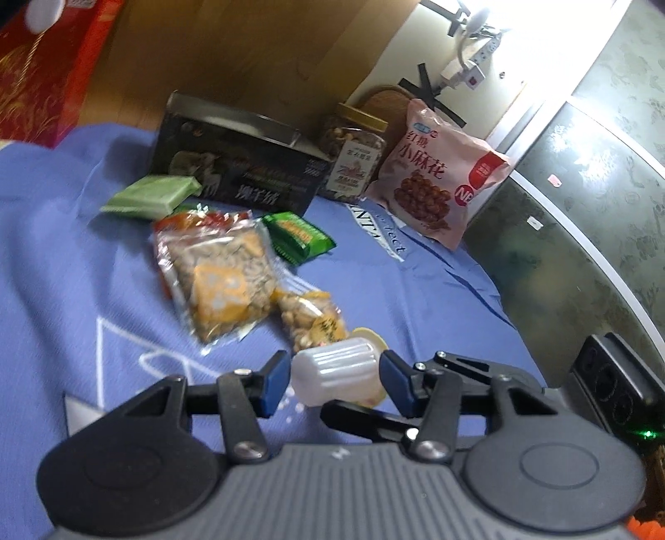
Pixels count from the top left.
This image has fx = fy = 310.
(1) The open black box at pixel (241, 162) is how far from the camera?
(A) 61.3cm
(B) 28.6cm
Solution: B
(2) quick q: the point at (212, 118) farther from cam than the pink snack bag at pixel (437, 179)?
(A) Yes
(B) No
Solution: B
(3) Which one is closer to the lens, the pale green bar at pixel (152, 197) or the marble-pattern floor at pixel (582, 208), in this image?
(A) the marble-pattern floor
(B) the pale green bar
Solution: B
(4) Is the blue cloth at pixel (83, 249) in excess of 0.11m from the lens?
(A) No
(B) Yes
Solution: B
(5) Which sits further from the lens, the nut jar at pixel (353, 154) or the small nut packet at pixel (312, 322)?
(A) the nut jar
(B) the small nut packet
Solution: A
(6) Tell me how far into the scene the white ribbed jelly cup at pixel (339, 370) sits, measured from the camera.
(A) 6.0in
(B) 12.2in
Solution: A
